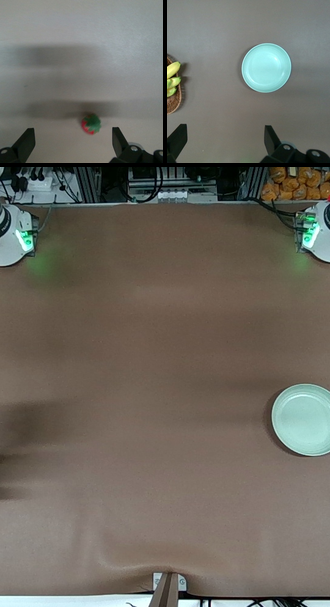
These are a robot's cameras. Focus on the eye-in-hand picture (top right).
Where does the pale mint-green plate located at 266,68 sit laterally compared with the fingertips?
Right: 14.4 centimeters.
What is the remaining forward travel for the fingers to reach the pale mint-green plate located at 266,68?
39.3 centimeters.
